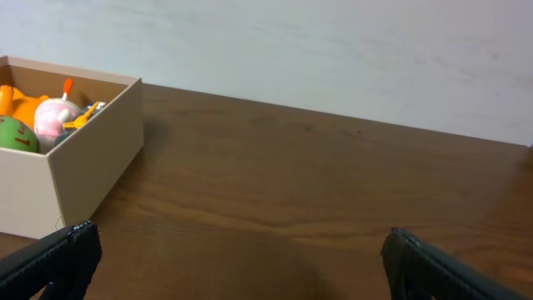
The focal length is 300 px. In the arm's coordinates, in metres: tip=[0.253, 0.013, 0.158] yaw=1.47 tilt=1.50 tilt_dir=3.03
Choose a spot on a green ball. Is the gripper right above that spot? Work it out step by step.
Green ball: at (0, 130)
Going straight down, the gripper lands: below the picture
Offset right in the picture ≈ -0.209 m
Offset up in the picture ≈ 0.169 m
Picture right, in the arm's axes = (cos(yaw), sin(yaw)) = (cos(1.47), sin(1.47)) = (0.101, 0.995)
Picture up, in the arm's axes = (-sin(yaw), cos(yaw)) = (-0.995, 0.101)
Move = offset right × picture right + offset up × picture up = -0.209 × (0.101, 0.995) + 0.169 × (-0.995, 0.101) = (-0.189, -0.191) m
New position = tip + move = (0.253, 0.013) + (-0.189, -0.191) = (0.064, -0.178) m
Distance to move = √((-0.189)² + (-0.191)²) = 0.269 m
Lined up (within 0.02 m)? 0.269 ≥ 0.02, so no
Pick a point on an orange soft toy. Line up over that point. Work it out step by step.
Orange soft toy: at (12, 104)
Going straight down, the gripper lands: below the picture
Offset right in the picture ≈ -0.265 m
Offset up in the picture ≈ 0.264 m
Picture right, in the arm's axes = (cos(yaw), sin(yaw)) = (cos(1.47), sin(1.47)) = (0.101, 0.995)
Picture up, in the arm's axes = (-sin(yaw), cos(yaw)) = (-0.995, 0.101)
Move = offset right × picture right + offset up × picture up = -0.265 × (0.101, 0.995) + 0.264 × (-0.995, 0.101) = (-0.289, -0.237) m
New position = tip + move = (0.253, 0.013) + (-0.289, -0.237) = (-0.036, -0.224) m
Distance to move = √((-0.289)² + (-0.237)²) = 0.374 m
Already lined up (within 0.02 m)? 0.374 ≥ 0.02, so no
